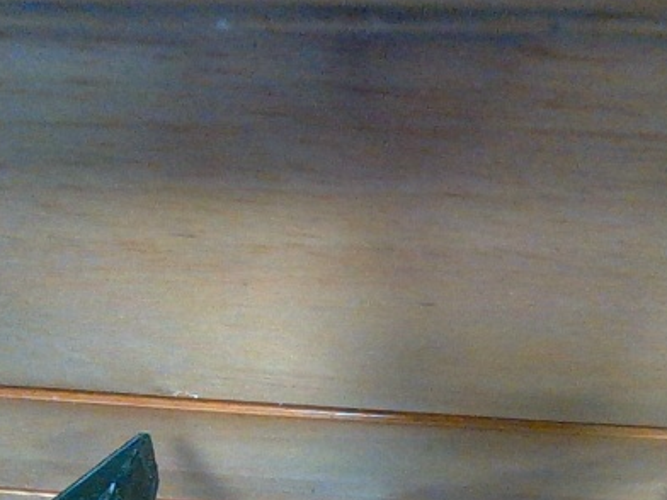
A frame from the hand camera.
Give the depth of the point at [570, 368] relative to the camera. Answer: I'd say 8.3 cm.
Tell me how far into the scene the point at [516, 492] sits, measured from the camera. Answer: Roughly 10.9 cm.
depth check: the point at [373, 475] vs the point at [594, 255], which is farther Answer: The point at [373, 475], I'd say.
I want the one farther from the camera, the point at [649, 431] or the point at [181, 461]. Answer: The point at [181, 461], by depth.
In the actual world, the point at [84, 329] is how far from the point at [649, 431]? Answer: It's about 7.9 cm.
